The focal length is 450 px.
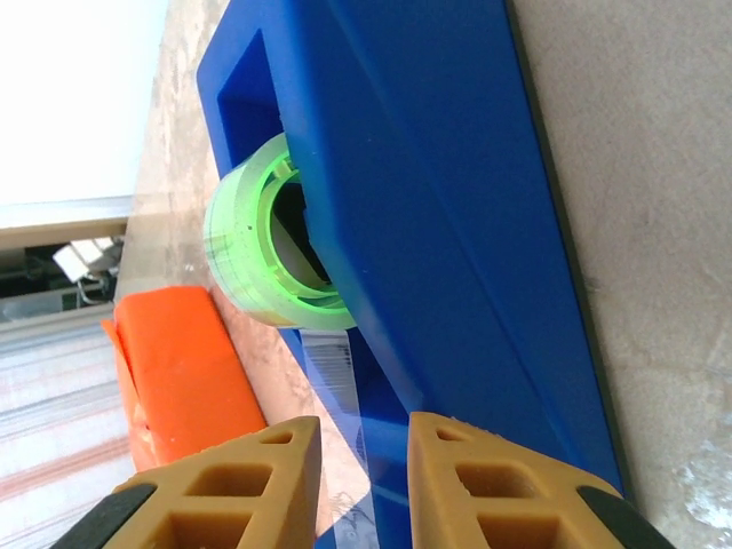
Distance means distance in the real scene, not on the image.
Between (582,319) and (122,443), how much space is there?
917 mm

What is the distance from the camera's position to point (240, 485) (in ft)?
0.242

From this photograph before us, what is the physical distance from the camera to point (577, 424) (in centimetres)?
10.2

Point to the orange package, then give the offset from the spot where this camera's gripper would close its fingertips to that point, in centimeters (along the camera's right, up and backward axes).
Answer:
(184, 366), offset (-12.4, -3.2, -21.7)

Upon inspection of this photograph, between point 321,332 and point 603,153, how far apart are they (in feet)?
0.257

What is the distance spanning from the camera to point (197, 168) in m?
0.342

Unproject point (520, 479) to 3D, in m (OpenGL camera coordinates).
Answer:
(0.025, -0.033, -0.070)

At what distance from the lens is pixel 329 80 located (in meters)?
0.082

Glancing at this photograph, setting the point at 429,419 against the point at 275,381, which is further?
the point at 275,381

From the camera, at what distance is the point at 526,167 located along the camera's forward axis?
107 millimetres

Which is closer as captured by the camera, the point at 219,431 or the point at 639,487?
the point at 639,487

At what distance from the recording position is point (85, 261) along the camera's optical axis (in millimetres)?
2720

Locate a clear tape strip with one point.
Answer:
(344, 379)

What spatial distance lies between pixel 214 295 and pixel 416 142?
0.955ft

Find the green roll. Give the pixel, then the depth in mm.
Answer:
(257, 240), 87 mm

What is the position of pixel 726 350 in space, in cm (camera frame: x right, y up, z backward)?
(7.6, -1.7, -9.4)

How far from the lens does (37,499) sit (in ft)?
2.409

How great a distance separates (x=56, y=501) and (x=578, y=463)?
0.918m

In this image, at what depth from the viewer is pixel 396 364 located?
0.088m

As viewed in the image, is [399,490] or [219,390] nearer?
[399,490]
